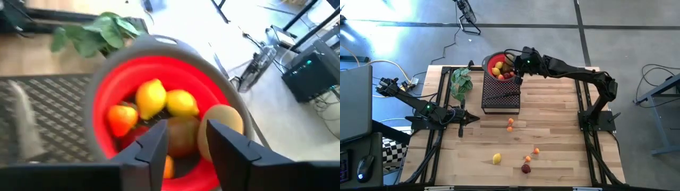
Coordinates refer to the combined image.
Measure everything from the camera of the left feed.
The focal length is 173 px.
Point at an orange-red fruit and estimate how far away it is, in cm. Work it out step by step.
Position in the image: (121, 118)
Opposite edges: (109, 125), (137, 112)
Apparent size = √((137 − 109)² + (125 − 112)²) = 31 px
Real size ≈ 3.4 cm
Depth = focal length × real size ÷ apparent size = 173 × 3.4 ÷ 31 = 19.0 cm
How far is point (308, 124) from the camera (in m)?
2.111
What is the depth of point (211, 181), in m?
0.181
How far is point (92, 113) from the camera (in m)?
0.158
